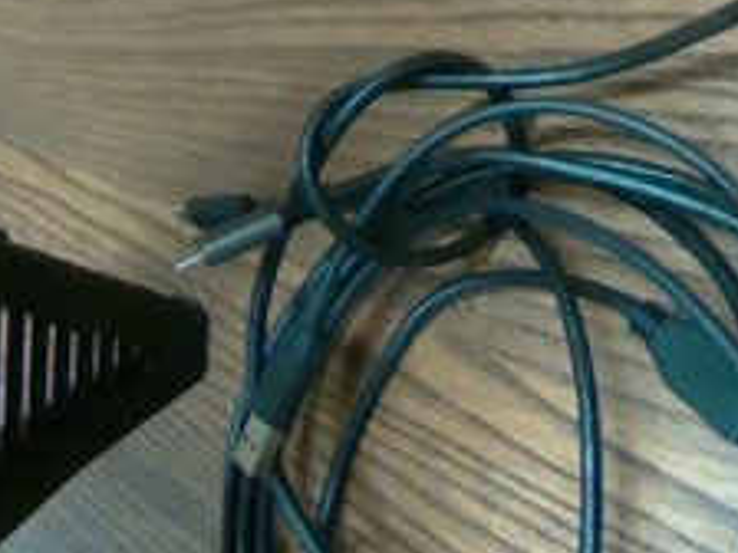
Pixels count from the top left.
Q: Need depth of the spot at (x=390, y=327) from the camera. In cm, please. Roughly is fine.
A: 29cm
Q: If you stretched a string from the spot at (x=535, y=297) straight to the spot at (x=238, y=488), how long would it be? In cm, please. Roughly is fine.
A: 9cm
Q: Roughly how much farther back than the spot at (x=238, y=488) is the spot at (x=232, y=54)? In cm, please. Roughly is fine.
A: 7cm
Q: Tell me if the spot at (x=535, y=297) is farther away than the spot at (x=242, y=100). Write 1 for yes and 0 for no.
A: 0
Q: From where the camera sits, does the spot at (x=67, y=449) lie nearer than the spot at (x=304, y=185)? Write 1 for yes and 0 for no.
A: 1
Q: So how far is the spot at (x=304, y=185) from the spot at (x=67, y=449)? In cm, please. Roughly is fine.
A: 11cm
Q: I'd like to know the distance between the spot at (x=242, y=100) and the spot at (x=390, y=327). In cm, please. Roughly is fine.
A: 10cm
